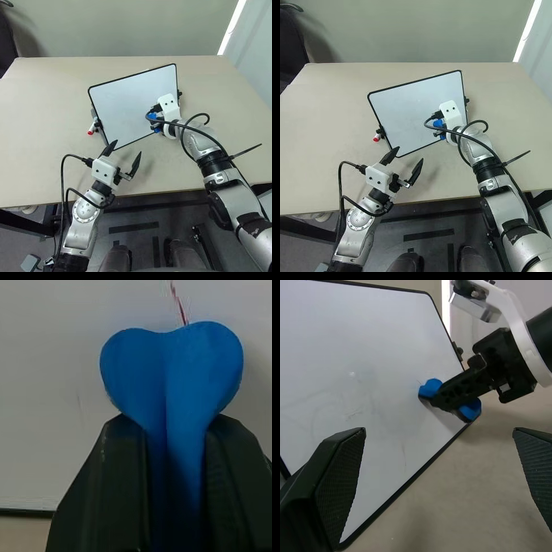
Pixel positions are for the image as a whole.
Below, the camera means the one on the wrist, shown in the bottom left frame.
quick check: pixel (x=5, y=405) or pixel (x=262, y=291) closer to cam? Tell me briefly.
Pixel (x=262, y=291), by the look of it.
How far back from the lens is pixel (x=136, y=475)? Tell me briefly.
It's roughly 70 mm from the lens.
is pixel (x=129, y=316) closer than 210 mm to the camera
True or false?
true
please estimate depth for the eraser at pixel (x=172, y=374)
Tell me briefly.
Somewhere near 90 mm.
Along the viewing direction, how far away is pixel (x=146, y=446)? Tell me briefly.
Around 81 mm.
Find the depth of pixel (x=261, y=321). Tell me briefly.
Maybe 103 mm.
